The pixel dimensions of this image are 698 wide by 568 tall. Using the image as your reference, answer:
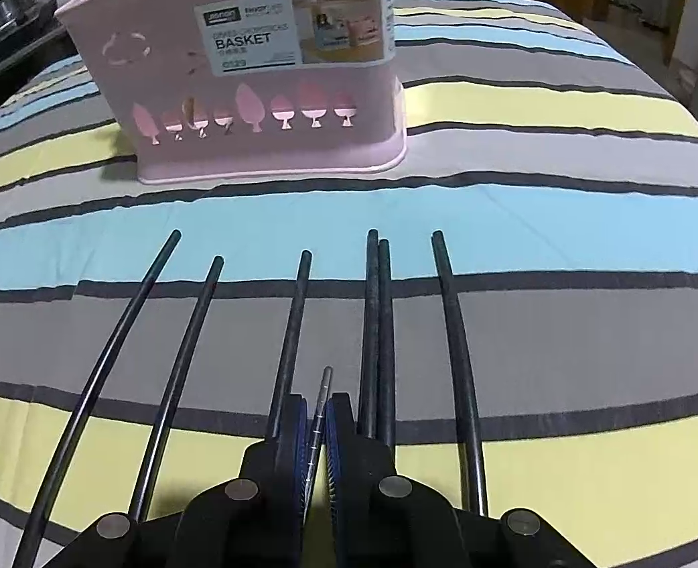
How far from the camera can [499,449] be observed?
109mm

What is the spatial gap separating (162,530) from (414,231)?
131 mm

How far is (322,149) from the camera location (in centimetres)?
18.3

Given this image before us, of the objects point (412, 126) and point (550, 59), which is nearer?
point (412, 126)

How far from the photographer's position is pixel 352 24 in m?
0.13

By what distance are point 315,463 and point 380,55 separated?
14.7 centimetres

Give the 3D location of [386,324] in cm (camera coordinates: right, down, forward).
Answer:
(1.2, 1.3, 13.6)

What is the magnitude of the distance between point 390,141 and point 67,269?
0.545ft

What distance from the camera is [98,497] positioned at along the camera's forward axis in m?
0.11

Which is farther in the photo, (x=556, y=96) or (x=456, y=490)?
(x=556, y=96)

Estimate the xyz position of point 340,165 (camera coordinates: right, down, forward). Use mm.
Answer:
(-3, -54, 183)

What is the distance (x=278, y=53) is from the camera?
143 millimetres

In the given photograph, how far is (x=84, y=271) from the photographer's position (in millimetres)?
163

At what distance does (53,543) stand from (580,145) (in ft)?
0.95

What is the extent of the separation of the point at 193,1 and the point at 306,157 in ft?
0.29

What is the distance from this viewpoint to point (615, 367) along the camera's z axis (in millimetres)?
117

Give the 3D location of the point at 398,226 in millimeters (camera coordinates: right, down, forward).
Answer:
(20, -22, 160)

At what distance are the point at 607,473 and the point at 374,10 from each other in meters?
0.17

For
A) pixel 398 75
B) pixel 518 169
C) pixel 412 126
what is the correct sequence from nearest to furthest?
pixel 518 169, pixel 412 126, pixel 398 75

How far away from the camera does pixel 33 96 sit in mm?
342

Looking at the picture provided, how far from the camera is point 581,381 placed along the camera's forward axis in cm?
11.7

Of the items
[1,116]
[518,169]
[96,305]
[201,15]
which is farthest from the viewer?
[1,116]

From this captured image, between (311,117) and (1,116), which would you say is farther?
(1,116)
